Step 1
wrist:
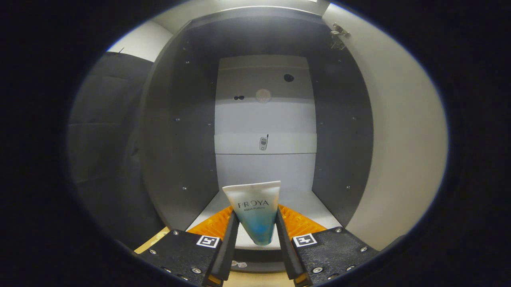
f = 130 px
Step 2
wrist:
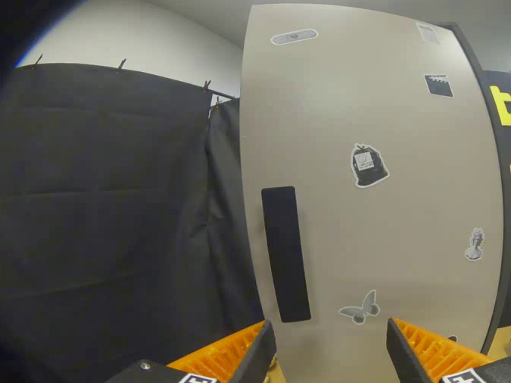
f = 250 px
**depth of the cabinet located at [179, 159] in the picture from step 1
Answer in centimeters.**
23.3 cm

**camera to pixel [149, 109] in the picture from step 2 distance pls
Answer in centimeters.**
104.4 cm

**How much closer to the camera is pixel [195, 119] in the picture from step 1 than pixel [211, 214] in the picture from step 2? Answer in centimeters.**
91.5 cm

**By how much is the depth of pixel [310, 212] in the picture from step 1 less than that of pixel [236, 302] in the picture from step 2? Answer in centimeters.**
78.8 cm

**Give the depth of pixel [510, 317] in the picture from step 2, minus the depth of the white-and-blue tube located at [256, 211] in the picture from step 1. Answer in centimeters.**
36.4 cm

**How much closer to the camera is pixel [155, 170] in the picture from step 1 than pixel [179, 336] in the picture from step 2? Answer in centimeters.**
74.8 cm

